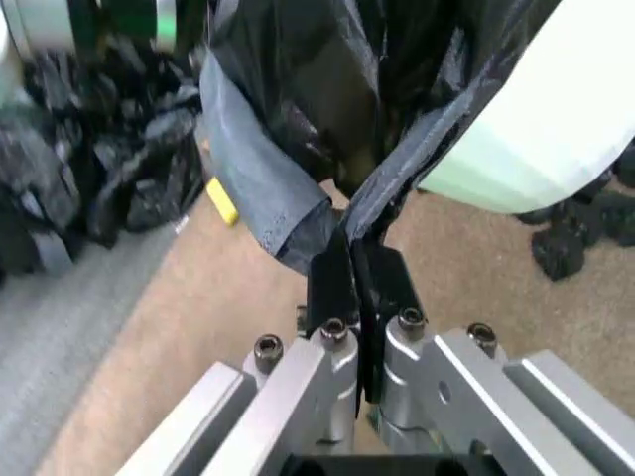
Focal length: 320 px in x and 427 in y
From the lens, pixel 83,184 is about 795mm away.
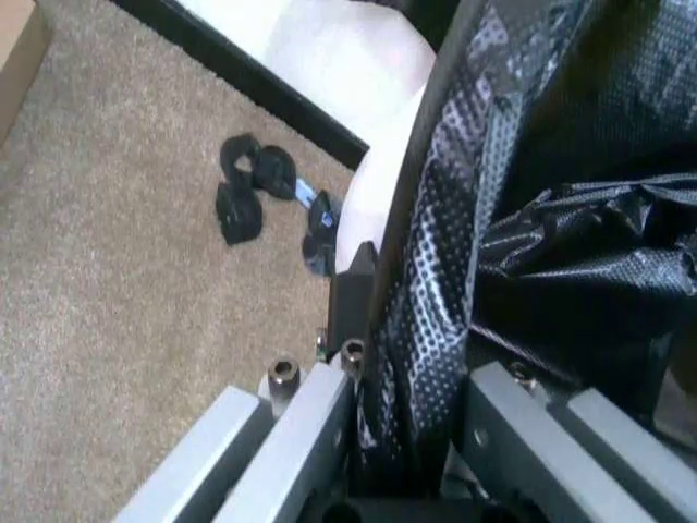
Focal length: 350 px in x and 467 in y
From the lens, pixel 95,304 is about 363mm away.
